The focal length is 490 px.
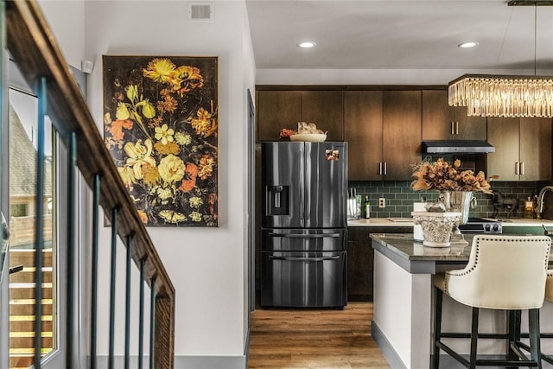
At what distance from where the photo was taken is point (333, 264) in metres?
4.84

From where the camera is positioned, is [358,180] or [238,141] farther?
[358,180]

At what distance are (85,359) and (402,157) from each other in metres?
3.73

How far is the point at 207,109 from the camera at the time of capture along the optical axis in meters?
3.12

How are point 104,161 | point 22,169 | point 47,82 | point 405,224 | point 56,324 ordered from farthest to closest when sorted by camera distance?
point 405,224 → point 56,324 → point 22,169 → point 104,161 → point 47,82

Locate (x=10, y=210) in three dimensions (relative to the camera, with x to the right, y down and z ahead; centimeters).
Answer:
(-131, 13, 240)

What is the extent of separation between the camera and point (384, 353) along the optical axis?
3.58 m

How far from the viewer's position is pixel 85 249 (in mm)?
3254

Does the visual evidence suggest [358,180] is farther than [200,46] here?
Yes

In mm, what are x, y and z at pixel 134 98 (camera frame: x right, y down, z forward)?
(-913, -555, 3121)

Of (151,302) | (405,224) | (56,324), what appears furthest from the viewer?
(405,224)

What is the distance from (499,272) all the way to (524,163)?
10.8 ft

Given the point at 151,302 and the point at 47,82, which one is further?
the point at 151,302

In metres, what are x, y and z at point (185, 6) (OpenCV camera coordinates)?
(-0.59, -1.16, 3.16)

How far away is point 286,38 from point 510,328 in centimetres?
291

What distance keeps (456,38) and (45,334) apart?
397 cm

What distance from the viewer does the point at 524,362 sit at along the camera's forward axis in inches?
105

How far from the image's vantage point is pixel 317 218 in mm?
4789

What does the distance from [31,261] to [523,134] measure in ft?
16.4

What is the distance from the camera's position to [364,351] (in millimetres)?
3684

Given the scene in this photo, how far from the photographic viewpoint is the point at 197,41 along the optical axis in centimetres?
317

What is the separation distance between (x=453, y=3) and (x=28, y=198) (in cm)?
301

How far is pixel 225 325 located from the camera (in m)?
3.20
